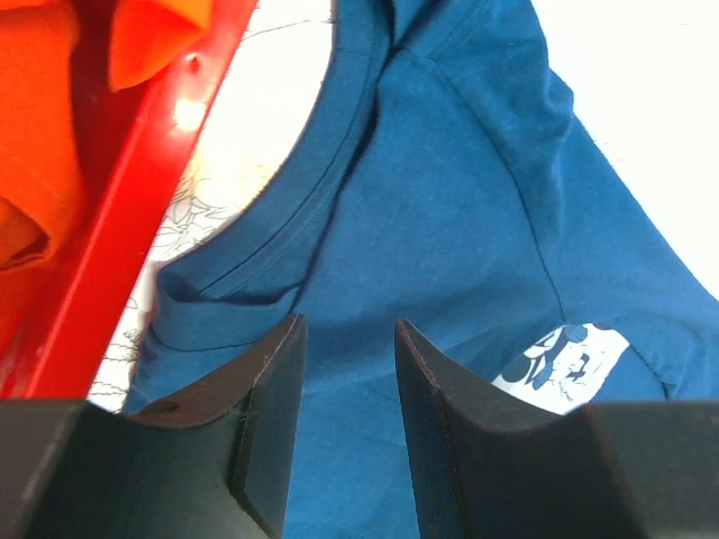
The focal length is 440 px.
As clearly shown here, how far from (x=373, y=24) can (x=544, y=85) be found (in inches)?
3.26

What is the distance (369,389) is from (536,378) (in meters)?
0.150

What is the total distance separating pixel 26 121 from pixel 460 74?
0.170m

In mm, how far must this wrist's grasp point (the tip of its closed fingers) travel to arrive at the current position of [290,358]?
36

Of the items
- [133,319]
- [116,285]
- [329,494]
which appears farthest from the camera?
[329,494]

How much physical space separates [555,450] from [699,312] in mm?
483

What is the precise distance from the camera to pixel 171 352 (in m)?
0.187

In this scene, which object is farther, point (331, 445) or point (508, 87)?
point (331, 445)

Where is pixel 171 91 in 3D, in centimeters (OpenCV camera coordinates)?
(-3.9, -3.9, 9.5)

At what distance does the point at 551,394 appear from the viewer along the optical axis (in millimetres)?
345

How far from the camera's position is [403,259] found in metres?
0.228

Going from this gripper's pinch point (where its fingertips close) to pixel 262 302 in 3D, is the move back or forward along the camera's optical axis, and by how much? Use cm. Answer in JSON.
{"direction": "forward", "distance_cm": 5.7}

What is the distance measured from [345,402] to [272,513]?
0.156 metres

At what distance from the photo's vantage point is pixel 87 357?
4.19 inches

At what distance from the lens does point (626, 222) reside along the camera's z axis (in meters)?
0.304

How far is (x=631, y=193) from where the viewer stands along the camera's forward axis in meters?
0.293

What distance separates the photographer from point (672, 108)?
0.954 ft

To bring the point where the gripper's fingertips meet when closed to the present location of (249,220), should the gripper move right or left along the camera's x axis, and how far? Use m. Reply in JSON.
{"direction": "left", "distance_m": 0.042}

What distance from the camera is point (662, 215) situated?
33.0cm

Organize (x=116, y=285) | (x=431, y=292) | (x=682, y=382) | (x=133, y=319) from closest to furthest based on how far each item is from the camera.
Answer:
(x=116, y=285), (x=133, y=319), (x=431, y=292), (x=682, y=382)

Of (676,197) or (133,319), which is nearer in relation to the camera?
(133,319)

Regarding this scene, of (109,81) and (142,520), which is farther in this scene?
(109,81)

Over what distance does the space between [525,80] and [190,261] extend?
0.556 ft

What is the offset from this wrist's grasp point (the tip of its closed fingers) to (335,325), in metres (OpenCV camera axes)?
(-0.006, 0.008, 0.071)

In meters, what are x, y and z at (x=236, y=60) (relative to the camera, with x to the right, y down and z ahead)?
(-0.044, -0.082, 0.168)

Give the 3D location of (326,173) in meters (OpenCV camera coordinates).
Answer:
(-0.011, -0.045, 0.197)

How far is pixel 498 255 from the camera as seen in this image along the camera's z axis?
253 millimetres
